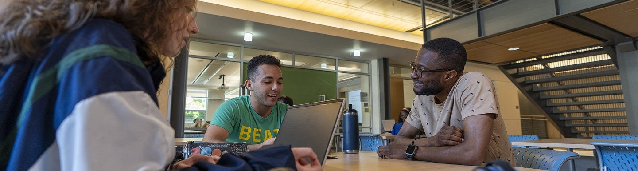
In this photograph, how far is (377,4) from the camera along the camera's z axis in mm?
7133

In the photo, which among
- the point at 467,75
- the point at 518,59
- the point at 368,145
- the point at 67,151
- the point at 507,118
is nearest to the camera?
the point at 67,151

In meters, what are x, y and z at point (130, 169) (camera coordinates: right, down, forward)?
(-0.25, 0.11, 0.45)

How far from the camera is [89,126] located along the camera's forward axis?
435mm

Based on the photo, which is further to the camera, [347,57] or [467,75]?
[347,57]

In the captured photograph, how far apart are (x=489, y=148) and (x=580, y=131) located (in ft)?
24.5

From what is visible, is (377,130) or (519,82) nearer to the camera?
(519,82)

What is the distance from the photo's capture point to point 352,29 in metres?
7.75

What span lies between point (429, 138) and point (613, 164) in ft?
4.87

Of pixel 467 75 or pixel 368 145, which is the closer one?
pixel 467 75

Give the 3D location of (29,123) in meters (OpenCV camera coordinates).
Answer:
(-0.40, 0.05, 0.47)

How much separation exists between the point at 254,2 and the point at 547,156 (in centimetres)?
588

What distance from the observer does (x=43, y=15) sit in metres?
0.52

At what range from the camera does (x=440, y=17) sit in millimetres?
8141

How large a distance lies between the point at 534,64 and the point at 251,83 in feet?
21.6

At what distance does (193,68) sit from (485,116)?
6.45 metres

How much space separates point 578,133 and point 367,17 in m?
5.10

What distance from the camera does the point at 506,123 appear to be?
1043 centimetres

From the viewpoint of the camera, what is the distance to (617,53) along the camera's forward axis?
5141mm

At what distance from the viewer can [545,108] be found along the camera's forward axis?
732 cm

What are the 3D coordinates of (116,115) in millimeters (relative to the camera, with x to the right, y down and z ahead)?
(-267, 40, 452)

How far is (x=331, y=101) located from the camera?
109cm

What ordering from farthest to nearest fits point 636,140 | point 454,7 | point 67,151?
point 454,7 > point 636,140 > point 67,151
